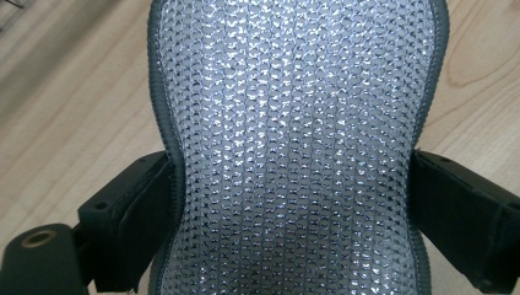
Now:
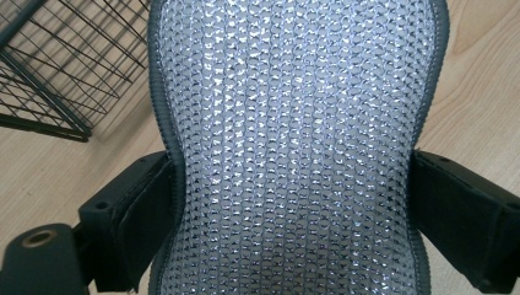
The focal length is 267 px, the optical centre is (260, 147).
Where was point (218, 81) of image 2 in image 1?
moved
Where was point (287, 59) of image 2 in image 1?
moved
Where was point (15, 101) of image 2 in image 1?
out of view
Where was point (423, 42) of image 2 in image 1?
moved
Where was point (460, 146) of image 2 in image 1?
[505, 141]
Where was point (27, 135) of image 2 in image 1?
out of view
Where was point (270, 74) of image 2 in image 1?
moved
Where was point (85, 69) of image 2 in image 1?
out of view
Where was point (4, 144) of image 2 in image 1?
out of view
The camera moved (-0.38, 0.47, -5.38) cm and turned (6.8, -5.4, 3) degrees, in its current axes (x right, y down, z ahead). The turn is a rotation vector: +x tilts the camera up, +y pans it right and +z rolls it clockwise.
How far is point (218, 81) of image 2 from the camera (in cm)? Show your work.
Match in image 1: it moved, so can't triangulate
Depth by eye ~ 7.6 cm
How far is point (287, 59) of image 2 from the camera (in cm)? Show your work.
Match in image 1: it moved, so can't triangulate
Depth by eye ~ 7.6 cm
